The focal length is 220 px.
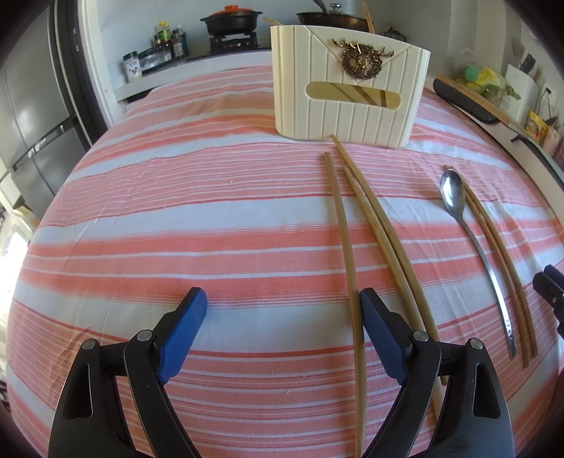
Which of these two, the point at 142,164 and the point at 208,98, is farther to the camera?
the point at 208,98

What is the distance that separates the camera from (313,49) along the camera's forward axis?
0.138m

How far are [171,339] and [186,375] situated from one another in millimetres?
39

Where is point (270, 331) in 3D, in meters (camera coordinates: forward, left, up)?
(0.105, 0.005, -0.051)

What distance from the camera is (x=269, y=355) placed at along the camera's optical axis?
97 mm

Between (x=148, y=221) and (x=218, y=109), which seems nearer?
(x=148, y=221)

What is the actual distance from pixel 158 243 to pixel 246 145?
132mm

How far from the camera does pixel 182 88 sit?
416mm

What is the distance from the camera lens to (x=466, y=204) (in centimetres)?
15.9

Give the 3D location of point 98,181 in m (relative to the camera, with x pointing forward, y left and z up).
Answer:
(0.196, 0.226, 0.065)

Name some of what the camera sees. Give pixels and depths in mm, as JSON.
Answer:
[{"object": "cloth", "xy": [176, 197], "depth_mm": 167}, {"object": "holder", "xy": [349, 88], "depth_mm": 166}]

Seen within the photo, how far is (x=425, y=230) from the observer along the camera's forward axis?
0.465ft

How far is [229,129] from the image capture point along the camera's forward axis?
235 millimetres

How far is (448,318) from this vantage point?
99 millimetres

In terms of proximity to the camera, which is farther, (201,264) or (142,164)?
(142,164)

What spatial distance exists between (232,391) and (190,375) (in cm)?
2.3

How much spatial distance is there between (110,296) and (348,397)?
15.9 centimetres

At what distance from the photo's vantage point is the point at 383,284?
0.118 m
